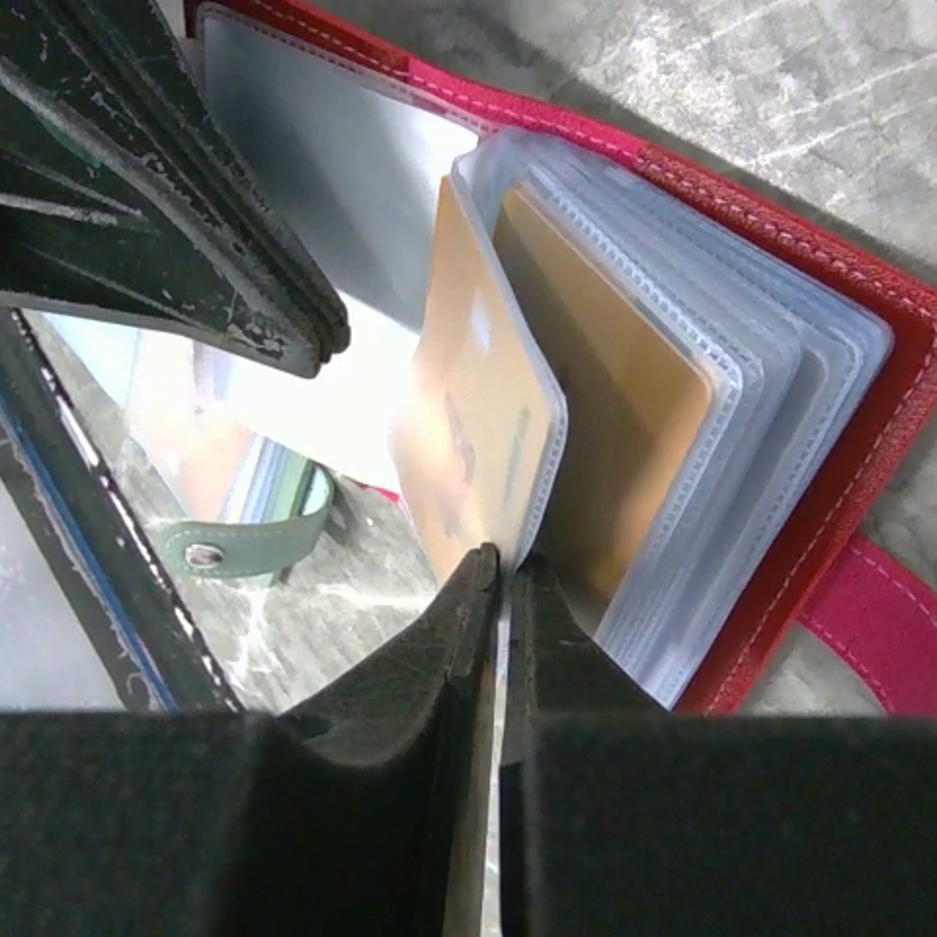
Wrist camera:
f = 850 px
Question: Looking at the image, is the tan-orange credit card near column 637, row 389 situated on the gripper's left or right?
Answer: right

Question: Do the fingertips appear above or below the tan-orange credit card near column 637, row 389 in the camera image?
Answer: below

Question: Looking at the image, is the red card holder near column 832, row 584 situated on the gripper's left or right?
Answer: right

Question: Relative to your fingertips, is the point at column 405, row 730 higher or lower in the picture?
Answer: lower

